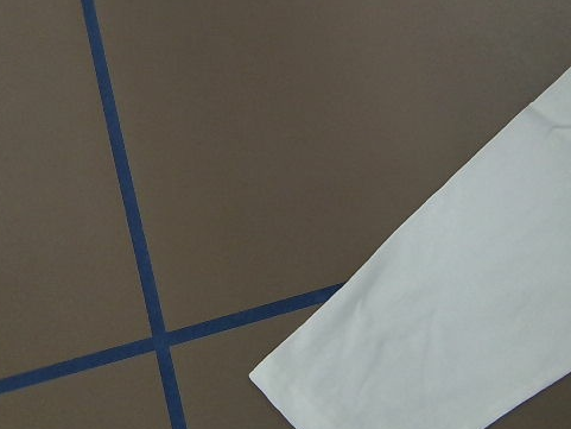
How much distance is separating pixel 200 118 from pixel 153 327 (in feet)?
0.530

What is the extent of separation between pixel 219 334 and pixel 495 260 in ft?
0.683

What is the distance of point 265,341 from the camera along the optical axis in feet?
1.297

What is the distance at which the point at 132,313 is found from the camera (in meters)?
0.403

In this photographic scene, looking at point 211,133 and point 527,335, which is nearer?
point 527,335

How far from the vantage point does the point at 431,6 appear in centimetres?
44.7

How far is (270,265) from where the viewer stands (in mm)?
407

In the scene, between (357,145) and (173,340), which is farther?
(357,145)

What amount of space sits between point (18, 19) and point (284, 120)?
235mm

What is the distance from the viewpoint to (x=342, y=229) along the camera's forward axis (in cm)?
41.0

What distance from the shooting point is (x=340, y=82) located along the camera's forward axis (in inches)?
17.14

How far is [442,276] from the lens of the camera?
0.399 metres

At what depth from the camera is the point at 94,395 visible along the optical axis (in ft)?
1.285

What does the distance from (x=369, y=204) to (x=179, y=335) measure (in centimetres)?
16.8

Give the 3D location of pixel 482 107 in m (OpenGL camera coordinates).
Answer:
(0.154, 0.084, -0.427)

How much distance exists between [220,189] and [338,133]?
0.331 ft

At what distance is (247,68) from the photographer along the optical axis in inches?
17.35

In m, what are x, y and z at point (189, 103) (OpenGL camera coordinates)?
(-0.075, 0.087, -0.436)

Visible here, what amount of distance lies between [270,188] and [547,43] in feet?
0.831

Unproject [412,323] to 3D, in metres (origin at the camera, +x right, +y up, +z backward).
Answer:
(0.091, -0.078, -0.393)

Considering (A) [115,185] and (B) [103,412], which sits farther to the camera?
(A) [115,185]
